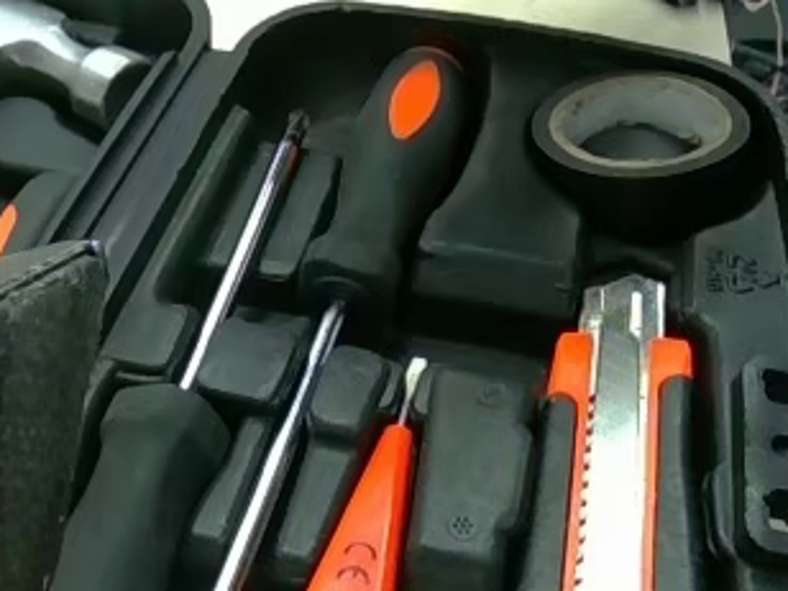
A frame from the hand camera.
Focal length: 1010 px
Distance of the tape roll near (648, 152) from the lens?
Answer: The tape roll near (648, 152) sits about 23.6 centimeters away.
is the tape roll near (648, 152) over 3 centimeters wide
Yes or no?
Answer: yes
